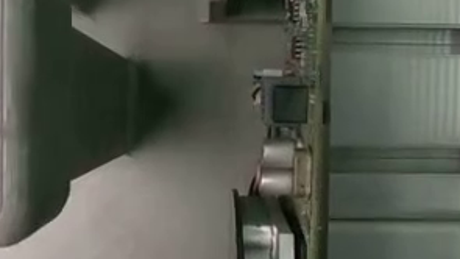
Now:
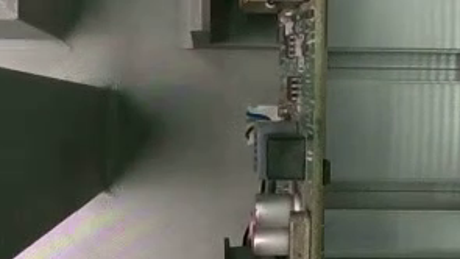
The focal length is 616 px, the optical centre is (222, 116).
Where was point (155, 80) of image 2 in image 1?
[172, 52]
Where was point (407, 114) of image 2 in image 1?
[405, 85]
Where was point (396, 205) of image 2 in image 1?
[396, 169]
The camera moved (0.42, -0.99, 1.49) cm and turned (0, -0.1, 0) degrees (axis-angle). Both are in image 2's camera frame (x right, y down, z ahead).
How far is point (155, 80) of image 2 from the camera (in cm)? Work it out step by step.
In image 1: (172, 52)
Lens distortion: small
With the camera's turn undone = (172, 52) rotated by (0, 0.1, 0) degrees = (173, 52)
Disparity in y = 52 - 80 = -28 px
Pixels from centre = 52 - 116 = -64 px
Depth = (focal length × move down - pixels from centre × move ahead) / disparity = (616 × (-0.99) - (-64) × 1.49) / (-28) = (-609.84 - (-95.36)) / (-28) = -514.48 / (-28) = 18.4 cm
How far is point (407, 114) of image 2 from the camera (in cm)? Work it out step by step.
In image 1: (405, 85)
Lens distortion: small
With the camera's turn undone = (405, 85) rotated by (0, 0.1, 0) degrees = (406, 85)
Disparity in y = 85 - 114 = -29 px
Pixels from centre = 85 - 116 = -31 px
Depth = (focal length × move down - pixels from centre × move ahead) / disparity = (616 × (-0.99) - (-31) × 1.49) / (-29) = (-609.84 - (-46.19)) / (-29) = -563.65 / (-29) = 19.4 cm
